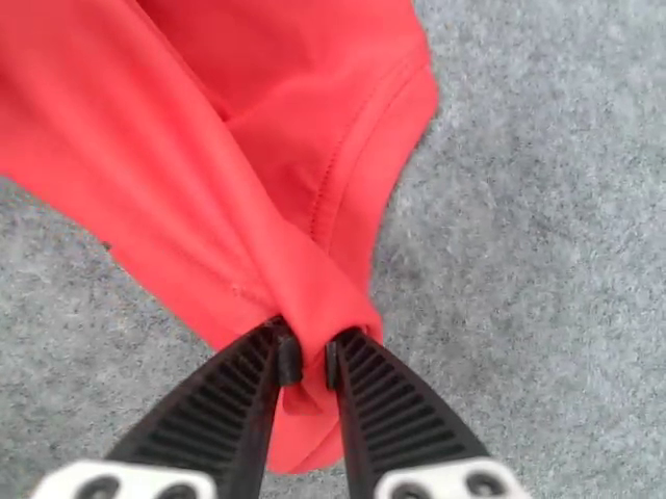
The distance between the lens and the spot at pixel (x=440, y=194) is 20.3 cm.
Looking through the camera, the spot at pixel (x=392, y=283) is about 20.5 cm away.
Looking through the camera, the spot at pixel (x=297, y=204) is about 17.7 cm away.
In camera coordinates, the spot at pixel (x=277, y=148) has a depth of 17.1 cm.
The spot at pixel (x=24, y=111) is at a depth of 14.6 cm.
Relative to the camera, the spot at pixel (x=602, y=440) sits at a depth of 25.2 cm.
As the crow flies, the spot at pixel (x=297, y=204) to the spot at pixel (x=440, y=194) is 6.6 cm.
